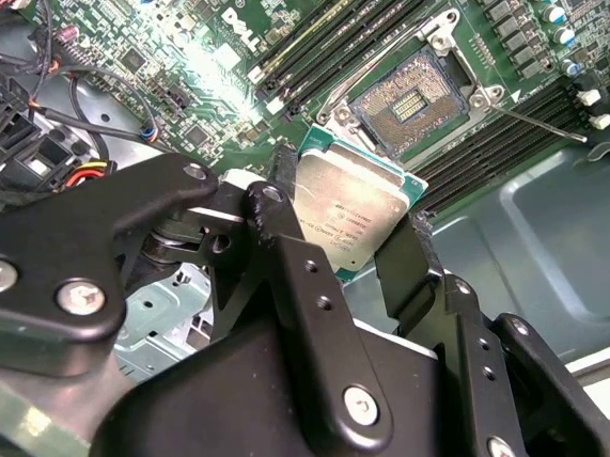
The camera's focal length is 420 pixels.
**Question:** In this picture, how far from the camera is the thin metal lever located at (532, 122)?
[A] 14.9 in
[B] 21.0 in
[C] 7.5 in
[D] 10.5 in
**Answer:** D

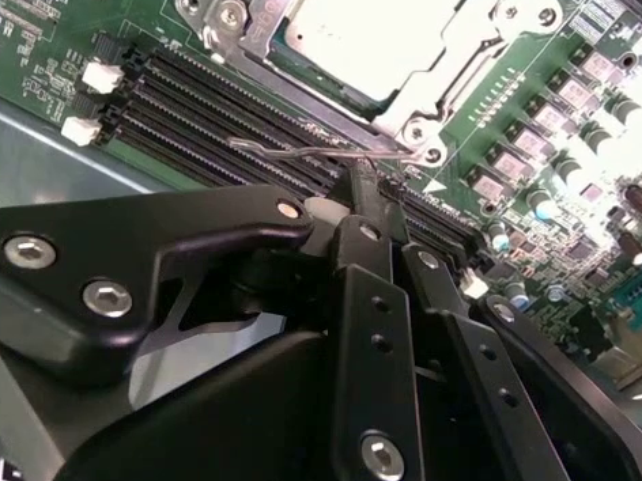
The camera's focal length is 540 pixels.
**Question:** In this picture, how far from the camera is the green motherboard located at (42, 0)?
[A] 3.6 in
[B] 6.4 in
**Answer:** B

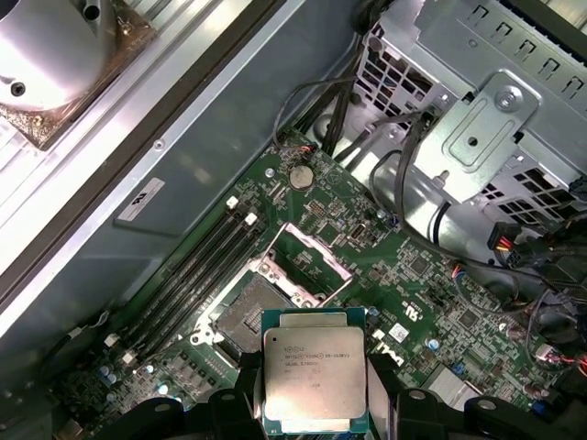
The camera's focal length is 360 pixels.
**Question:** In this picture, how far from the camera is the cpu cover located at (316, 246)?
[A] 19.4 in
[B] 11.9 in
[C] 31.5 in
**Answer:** B

